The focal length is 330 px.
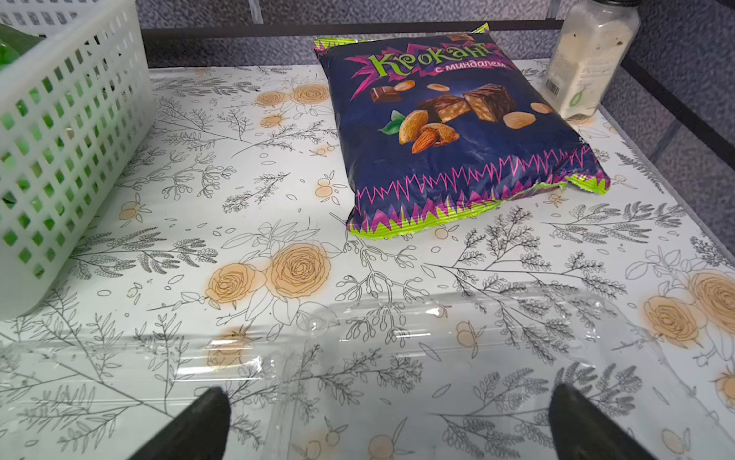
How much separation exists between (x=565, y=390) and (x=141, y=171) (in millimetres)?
304

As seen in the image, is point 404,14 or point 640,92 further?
point 404,14

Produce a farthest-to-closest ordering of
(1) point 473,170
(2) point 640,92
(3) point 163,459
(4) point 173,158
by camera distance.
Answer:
(2) point 640,92 → (4) point 173,158 → (1) point 473,170 → (3) point 163,459

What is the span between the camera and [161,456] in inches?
2.85

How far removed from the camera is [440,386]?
163 mm

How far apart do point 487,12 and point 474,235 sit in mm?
324

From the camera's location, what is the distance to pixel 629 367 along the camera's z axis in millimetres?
162

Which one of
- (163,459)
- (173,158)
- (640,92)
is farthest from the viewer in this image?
(640,92)

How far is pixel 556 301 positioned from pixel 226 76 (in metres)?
0.367

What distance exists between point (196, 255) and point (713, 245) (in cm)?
33.8

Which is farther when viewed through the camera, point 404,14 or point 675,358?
point 404,14

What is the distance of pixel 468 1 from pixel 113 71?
37.3 centimetres

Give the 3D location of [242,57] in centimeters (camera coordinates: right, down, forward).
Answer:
(-15.2, -19.9, 40.4)

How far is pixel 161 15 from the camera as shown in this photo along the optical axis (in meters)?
0.384

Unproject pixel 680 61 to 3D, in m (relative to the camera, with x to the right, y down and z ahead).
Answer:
(0.300, -0.151, 0.292)

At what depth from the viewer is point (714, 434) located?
5.63 inches

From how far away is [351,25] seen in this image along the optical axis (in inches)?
15.68

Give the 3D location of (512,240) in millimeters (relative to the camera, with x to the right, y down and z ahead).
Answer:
(97, 6, 213)

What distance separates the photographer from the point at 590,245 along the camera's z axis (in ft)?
0.683

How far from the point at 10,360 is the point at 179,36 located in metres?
0.348

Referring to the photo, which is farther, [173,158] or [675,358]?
[173,158]

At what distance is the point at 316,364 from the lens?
0.172 m

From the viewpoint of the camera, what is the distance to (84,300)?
0.663ft
